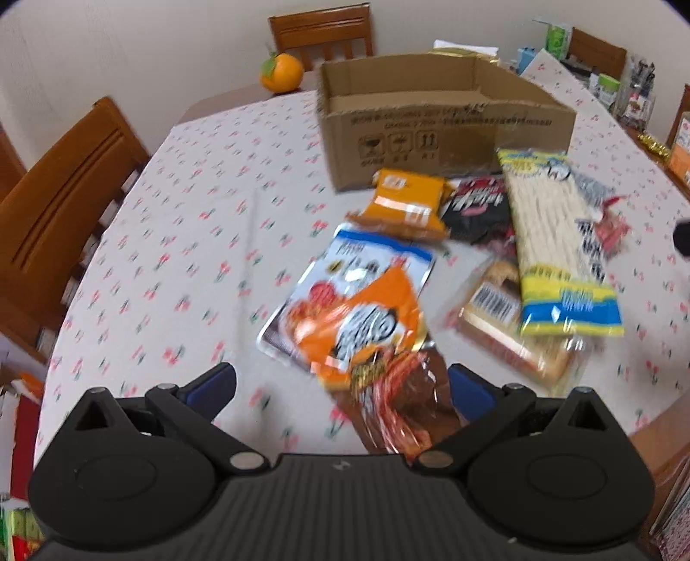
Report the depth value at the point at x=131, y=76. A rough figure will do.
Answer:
37 inches
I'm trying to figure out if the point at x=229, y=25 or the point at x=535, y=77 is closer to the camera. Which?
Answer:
the point at x=535, y=77
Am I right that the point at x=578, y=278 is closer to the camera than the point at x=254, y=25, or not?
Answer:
yes
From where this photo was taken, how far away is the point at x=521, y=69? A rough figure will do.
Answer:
18 inches
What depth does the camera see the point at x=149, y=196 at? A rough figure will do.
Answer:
14 inches
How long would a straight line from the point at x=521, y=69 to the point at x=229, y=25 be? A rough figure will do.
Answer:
43 inches
